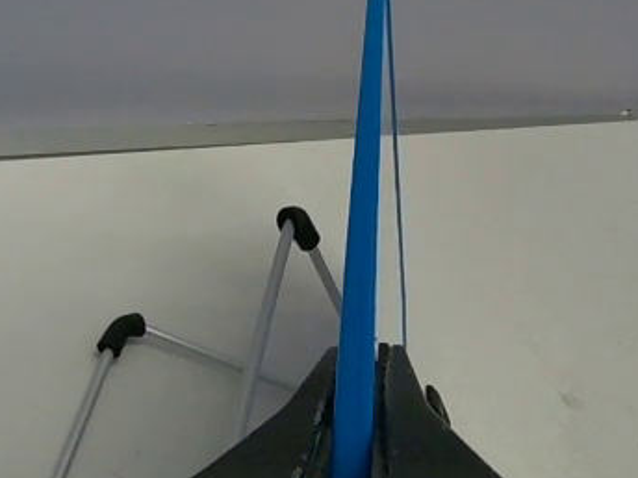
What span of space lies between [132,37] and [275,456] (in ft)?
1.290

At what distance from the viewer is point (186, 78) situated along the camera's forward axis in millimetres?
493

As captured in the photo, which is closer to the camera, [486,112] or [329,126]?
[329,126]

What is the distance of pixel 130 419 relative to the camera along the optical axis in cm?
32.1

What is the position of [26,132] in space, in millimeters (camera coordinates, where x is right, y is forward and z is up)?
(-168, 444, 61)

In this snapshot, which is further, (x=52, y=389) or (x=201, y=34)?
(x=201, y=34)

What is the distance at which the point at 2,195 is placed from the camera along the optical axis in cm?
38.0

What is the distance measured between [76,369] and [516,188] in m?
0.443

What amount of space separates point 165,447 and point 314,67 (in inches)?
13.01

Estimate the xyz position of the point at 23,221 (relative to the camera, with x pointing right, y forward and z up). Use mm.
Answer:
(-145, 375, 8)

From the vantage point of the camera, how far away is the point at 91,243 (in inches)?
15.11

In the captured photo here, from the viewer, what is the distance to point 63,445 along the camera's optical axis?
30.0 centimetres

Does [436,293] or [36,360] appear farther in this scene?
[436,293]

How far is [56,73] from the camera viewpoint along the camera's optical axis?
1.415ft

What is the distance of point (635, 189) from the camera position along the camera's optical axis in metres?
0.792

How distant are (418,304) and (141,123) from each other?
21.8 cm

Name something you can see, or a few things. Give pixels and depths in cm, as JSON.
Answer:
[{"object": "pale tabletop", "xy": [581, 236], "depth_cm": 64.6}, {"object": "whiteboard", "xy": [497, 254], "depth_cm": 55.5}]

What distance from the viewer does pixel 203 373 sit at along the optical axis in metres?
0.355
